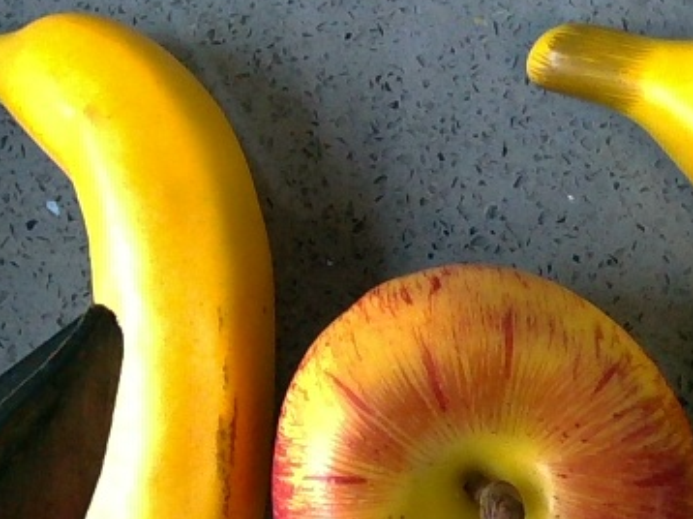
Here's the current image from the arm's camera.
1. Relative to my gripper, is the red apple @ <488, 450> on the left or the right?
right
